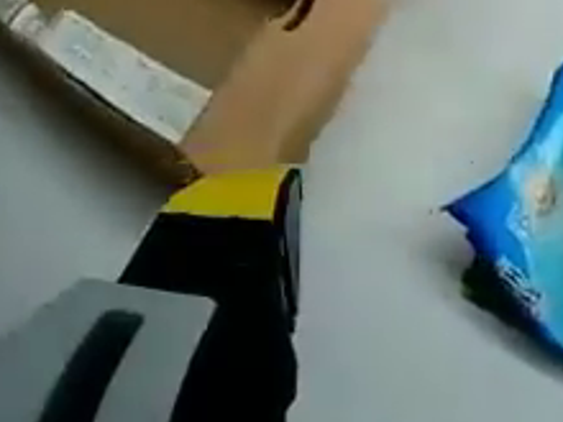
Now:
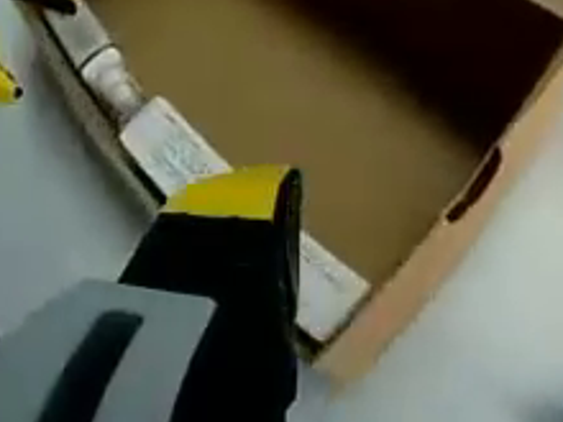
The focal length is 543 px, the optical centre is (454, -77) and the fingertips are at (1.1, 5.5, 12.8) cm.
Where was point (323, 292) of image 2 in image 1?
[176, 106]
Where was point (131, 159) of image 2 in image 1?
[49, 59]
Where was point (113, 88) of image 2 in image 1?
[36, 31]
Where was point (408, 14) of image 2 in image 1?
out of view
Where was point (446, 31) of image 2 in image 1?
out of view
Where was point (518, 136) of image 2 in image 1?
out of view
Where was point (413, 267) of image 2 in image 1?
[253, 72]
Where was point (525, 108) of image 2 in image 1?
out of view
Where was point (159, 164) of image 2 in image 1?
[70, 53]
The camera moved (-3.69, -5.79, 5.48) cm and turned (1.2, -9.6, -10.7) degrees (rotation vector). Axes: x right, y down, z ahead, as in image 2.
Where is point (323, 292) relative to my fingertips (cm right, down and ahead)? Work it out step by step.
In image 1: (176, 106)
Lens distortion: too large to triangulate
Depth ≈ 14.2 cm
Right of the camera ≈ -4.2 cm
Down from the camera ≈ 11.9 cm
From the fingertips = (right, down, depth) - fingertips = (-4.2, 11.9, 14.2) - (1.1, 5.5, 12.8) = (-5.3, 6.4, 1.4) cm
Would the fingertips close on that exact spot? no
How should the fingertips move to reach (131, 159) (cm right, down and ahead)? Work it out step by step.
In image 1: (49, 59)
Lens distortion: too large to triangulate
Depth ≈ 17.4 cm
Right of the camera ≈ -12.9 cm
Down from the camera ≈ 9.5 cm
From the fingertips = (right, down, depth) - fingertips = (-12.9, 9.5, 17.4) - (1.1, 5.5, 12.8) = (-14.0, 4.0, 4.6) cm
Would the fingertips close on that exact spot? no
